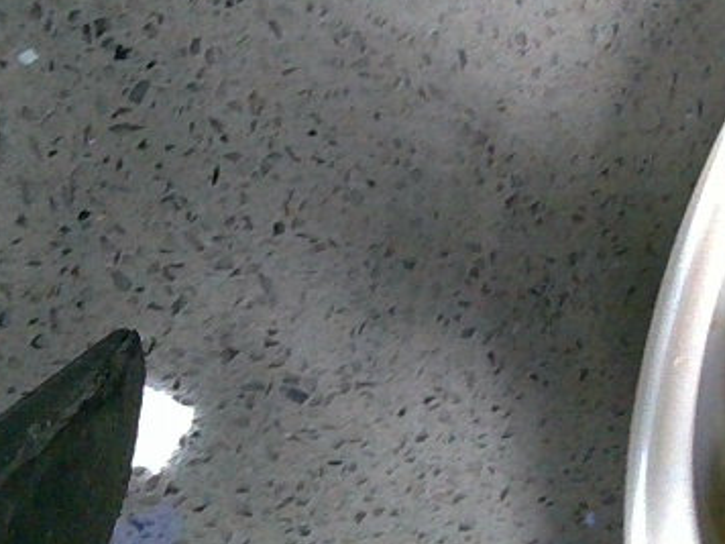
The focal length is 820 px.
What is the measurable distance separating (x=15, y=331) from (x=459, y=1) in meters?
0.087

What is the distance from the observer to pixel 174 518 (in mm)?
129

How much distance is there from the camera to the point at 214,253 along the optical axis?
12.5cm

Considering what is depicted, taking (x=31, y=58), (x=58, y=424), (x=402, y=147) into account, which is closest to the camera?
(x=58, y=424)

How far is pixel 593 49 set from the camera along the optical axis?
0.150 meters

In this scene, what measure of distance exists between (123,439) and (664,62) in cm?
12.3

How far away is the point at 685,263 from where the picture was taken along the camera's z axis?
0.412ft

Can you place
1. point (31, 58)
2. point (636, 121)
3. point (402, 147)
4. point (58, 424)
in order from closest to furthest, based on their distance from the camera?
point (58, 424) → point (31, 58) → point (402, 147) → point (636, 121)

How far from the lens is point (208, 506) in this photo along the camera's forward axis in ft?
0.429

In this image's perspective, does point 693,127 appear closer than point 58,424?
No

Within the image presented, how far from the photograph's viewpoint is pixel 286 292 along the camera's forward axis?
13.1 cm

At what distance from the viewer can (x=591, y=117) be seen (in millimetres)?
152

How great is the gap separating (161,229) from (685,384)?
91 mm

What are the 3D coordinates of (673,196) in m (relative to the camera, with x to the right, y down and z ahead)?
(0.064, -0.015, 0.163)

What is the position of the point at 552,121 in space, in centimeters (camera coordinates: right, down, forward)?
(3.5, -2.8, 14.8)

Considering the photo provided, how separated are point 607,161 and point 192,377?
8.7 cm

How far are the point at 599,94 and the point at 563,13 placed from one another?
0.017m

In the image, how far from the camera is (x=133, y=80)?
11.6 centimetres

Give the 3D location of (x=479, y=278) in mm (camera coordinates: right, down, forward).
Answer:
(21, 1, 147)

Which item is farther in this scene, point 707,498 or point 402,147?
point 707,498

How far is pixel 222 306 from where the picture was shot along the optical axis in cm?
12.7

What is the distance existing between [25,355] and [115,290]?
0.015 meters
